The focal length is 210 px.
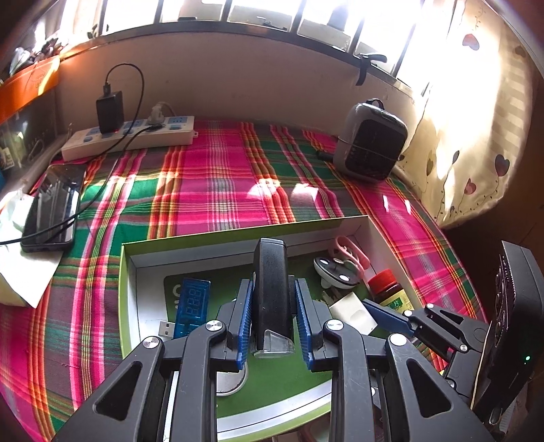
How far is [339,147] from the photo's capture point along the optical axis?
320 millimetres

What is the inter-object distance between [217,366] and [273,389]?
0.09 m

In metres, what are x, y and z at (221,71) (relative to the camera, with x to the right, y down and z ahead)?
(-0.099, -0.316, 0.320)

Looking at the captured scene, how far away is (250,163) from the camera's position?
0.987 ft

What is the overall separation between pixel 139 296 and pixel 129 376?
0.11m

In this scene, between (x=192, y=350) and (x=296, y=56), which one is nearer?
(x=192, y=350)

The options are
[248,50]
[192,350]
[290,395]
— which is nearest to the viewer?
[192,350]

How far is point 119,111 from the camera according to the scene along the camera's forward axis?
0.785 feet

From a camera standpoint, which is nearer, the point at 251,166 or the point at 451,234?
the point at 251,166

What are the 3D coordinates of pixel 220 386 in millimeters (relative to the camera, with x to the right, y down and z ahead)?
(-35, 108, 114)

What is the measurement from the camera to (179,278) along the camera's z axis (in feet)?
0.53

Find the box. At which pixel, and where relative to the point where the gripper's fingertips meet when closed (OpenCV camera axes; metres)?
[238, 239], offset (-0.027, -0.028, 0.041)

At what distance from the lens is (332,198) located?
0.28m

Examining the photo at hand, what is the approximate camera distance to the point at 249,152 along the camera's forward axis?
32.1 centimetres

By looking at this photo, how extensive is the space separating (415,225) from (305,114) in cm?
33.6

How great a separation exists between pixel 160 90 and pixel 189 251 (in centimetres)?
37.4

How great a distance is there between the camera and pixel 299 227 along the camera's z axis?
0.19 meters

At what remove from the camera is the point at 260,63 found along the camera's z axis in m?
0.32
